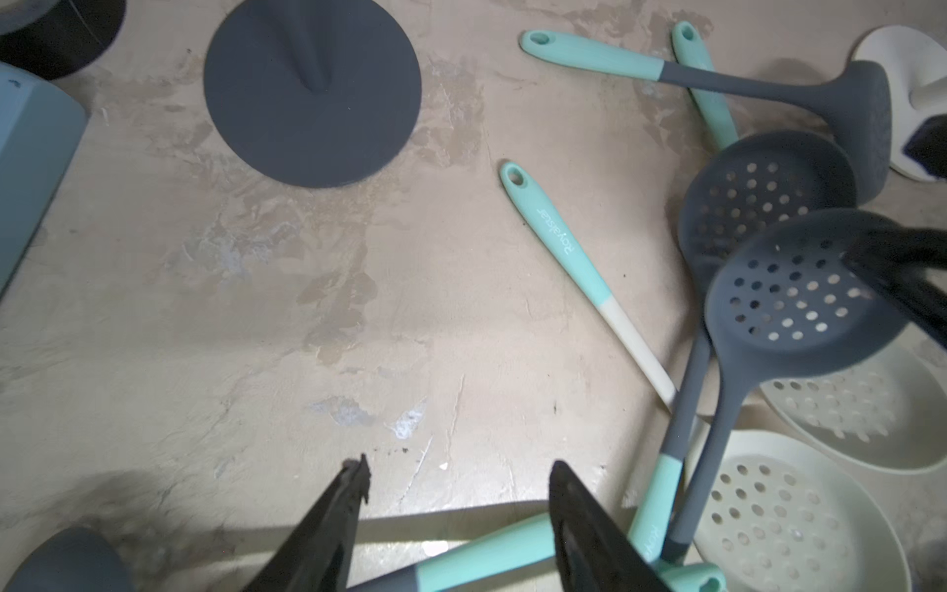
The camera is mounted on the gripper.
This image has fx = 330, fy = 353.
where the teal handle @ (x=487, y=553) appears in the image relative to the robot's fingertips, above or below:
below
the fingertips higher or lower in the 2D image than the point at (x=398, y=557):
higher
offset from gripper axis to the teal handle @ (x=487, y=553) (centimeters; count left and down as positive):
(-1.7, 12.1)
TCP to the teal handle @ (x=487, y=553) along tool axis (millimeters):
41
